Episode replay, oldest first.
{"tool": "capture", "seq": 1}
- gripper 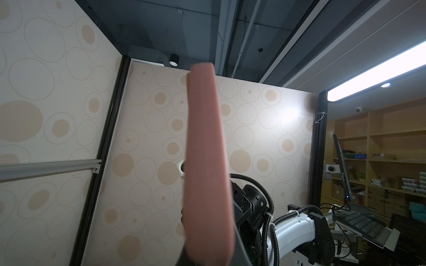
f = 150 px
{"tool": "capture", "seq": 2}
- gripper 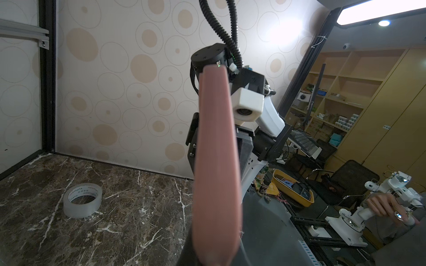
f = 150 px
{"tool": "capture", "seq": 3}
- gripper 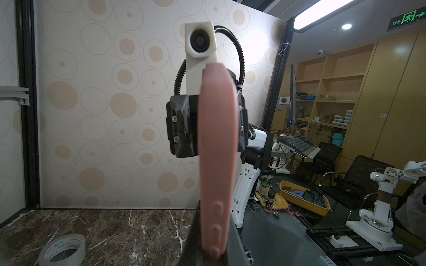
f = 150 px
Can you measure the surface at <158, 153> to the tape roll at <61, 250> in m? Estimated: 0.415m.
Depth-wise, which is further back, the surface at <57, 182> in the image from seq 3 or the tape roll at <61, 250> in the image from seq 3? The surface at <57, 182> in the image from seq 3 lies farther out.
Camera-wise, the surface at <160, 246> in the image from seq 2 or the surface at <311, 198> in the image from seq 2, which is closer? I'd say the surface at <160, 246> in the image from seq 2.
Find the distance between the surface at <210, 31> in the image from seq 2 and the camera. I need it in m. It's 0.619m away.
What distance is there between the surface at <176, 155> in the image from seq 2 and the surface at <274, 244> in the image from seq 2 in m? About 0.602m, straight-line.
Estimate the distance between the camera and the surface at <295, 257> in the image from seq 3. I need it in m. It's 0.593m away.
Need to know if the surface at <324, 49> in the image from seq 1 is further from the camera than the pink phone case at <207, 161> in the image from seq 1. Yes.
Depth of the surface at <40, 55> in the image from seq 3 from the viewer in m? 0.560m from the camera.
